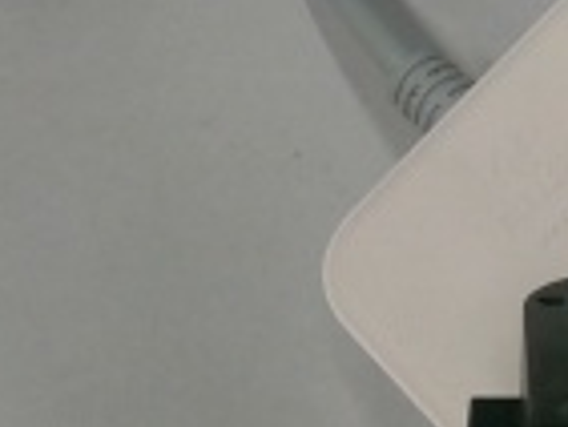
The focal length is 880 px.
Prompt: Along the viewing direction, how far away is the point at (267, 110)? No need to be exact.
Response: 18 centimetres

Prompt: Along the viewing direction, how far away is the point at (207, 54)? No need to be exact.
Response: 19 centimetres

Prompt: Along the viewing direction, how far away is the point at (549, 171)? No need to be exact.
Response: 12 centimetres

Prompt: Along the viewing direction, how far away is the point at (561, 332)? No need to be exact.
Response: 8 centimetres

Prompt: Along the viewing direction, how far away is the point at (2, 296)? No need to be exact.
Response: 20 centimetres

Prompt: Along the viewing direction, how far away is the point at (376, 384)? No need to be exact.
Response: 15 centimetres

